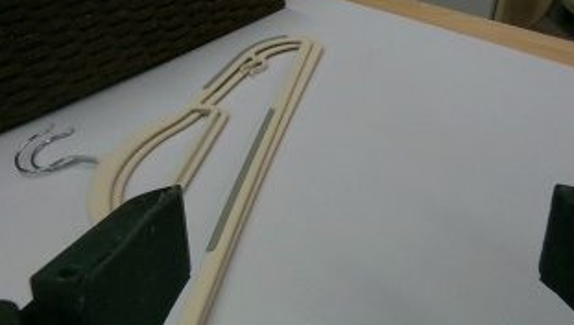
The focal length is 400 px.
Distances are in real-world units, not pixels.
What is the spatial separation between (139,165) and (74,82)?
13.3 cm

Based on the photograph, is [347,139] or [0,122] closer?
[347,139]

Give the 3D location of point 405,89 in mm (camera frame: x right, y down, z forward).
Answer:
(109, -67, 361)

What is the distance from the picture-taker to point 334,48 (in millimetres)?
431

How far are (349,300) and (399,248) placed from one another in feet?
0.151

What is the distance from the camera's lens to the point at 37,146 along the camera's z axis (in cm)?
36.4

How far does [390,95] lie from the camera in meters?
0.357

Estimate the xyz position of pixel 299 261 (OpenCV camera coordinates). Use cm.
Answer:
(0.8, 6.0, 24.2)

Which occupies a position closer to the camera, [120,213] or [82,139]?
[120,213]

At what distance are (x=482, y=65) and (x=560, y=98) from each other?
79 millimetres

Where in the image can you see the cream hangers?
(263, 167)

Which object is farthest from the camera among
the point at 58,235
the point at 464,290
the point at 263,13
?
the point at 263,13

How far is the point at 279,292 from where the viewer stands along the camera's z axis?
8.95 inches

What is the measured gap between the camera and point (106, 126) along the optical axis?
37.5 centimetres

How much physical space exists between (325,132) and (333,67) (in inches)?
4.06

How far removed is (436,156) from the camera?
29.1 cm

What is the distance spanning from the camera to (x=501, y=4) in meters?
1.317

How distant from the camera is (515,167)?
27.2 cm
